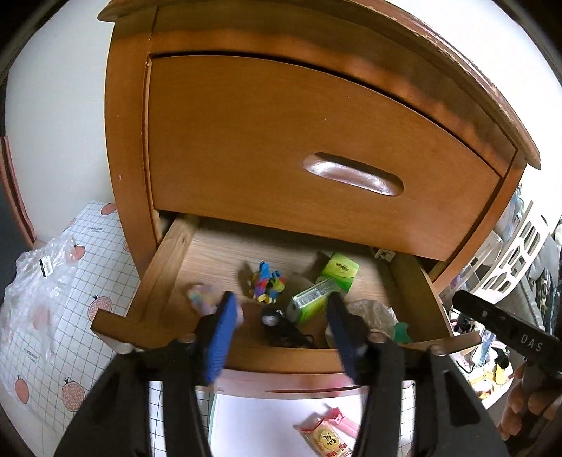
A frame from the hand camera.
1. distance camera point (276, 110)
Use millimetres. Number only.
137
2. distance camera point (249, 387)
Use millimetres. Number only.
156
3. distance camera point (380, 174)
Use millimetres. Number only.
170
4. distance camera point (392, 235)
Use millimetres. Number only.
214
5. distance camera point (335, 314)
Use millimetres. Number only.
97
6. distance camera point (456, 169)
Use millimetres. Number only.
155
